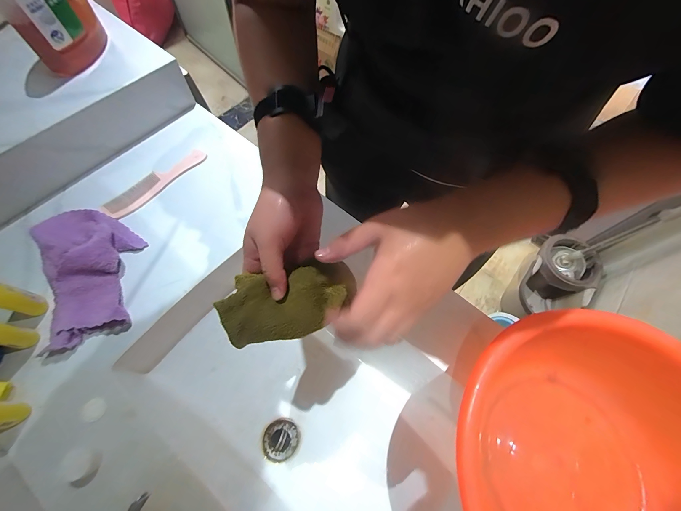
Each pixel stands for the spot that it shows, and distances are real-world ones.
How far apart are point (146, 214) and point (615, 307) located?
4.613ft

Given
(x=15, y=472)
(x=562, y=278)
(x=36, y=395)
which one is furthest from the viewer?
(x=562, y=278)

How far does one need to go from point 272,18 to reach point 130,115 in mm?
397

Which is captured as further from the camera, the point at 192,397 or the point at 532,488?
the point at 192,397

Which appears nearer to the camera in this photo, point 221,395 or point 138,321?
point 138,321

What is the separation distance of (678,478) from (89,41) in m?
1.158

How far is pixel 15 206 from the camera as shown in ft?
1.694

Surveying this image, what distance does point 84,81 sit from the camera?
533 mm

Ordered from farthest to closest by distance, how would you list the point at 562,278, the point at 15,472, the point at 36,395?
the point at 562,278 > the point at 36,395 > the point at 15,472

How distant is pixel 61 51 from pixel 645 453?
111.8cm

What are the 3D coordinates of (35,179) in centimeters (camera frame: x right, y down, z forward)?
(-53.9, -13.5, 51.8)

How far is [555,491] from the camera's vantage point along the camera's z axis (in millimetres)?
400

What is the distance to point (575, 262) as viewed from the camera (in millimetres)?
1174

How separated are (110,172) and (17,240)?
189mm

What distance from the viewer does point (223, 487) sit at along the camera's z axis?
46.9 centimetres

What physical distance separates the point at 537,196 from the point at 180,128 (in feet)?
2.212

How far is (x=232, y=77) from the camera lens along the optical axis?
6.088 ft

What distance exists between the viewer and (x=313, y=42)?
38.9 cm

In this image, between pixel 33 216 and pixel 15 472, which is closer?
pixel 15 472

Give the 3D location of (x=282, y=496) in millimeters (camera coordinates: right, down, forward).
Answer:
(-96, 397, 483)

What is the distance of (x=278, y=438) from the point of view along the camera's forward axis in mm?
524

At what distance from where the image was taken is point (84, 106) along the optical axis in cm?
51.9

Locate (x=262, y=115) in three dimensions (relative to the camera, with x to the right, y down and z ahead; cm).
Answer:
(-9.1, -16.3, 34.1)
